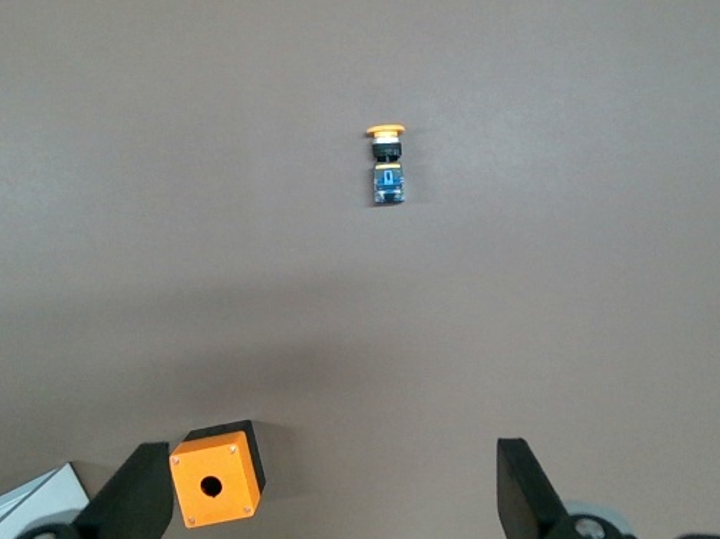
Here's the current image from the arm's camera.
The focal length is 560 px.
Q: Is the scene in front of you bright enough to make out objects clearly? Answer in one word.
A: Yes
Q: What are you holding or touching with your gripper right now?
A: Your gripper isn't holding anything; its fingers are open and apart.
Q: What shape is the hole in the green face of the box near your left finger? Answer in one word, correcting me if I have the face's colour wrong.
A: Orange
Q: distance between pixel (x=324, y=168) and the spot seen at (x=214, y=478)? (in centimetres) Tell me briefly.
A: 33.9 cm
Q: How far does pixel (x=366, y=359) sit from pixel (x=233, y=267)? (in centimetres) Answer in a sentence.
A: I get 17.4 cm.
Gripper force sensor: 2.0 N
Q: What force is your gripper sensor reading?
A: It reads 2.0 N.
